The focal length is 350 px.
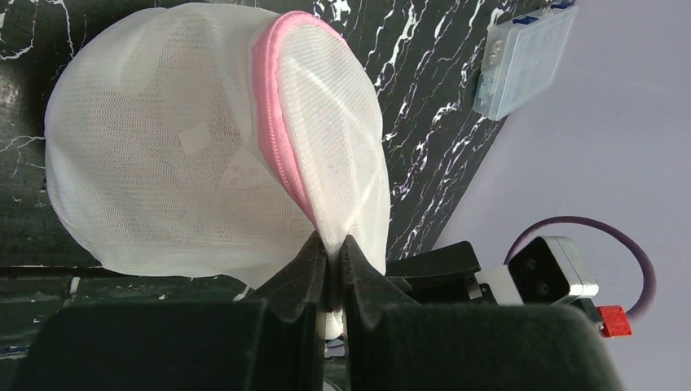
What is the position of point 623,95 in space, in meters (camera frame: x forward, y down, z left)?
(0.626, -0.186, -0.513)

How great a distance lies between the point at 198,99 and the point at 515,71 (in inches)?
19.68

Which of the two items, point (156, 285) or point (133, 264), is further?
point (156, 285)

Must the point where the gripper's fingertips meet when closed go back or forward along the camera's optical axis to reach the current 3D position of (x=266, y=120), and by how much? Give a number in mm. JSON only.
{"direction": "back", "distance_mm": 31}

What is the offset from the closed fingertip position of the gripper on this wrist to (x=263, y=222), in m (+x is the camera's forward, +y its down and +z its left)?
(0.011, -0.007, 0.032)

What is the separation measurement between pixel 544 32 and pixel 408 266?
0.48m

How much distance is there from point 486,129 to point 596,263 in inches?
11.83

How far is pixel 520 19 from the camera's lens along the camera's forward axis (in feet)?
1.60

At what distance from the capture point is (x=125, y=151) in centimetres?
15.9

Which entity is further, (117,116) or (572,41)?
(572,41)

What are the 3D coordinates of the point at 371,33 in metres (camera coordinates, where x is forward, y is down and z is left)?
(0.347, -0.163, -0.032)

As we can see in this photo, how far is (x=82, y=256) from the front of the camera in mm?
258

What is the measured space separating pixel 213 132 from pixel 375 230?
88 millimetres

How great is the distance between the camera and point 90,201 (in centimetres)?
16.3

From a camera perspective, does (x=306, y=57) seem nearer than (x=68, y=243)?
Yes

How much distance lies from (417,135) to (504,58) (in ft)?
0.54

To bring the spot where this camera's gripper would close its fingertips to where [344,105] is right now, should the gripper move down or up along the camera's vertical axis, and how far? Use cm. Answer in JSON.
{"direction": "up", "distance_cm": 5.6}

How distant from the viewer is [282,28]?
131 mm

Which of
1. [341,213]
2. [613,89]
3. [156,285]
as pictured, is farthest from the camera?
[613,89]

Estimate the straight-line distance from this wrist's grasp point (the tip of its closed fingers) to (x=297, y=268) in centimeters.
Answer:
4.8

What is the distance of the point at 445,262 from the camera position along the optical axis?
0.797 feet

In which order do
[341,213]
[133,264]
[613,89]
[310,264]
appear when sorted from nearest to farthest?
1. [310,264]
2. [341,213]
3. [133,264]
4. [613,89]

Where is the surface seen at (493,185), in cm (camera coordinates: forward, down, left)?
(73.5, -2.8, -32.3)

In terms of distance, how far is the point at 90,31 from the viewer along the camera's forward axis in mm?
201

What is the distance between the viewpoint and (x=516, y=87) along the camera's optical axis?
0.55 meters

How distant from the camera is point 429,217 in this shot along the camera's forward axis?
651 mm

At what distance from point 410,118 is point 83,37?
0.35 m
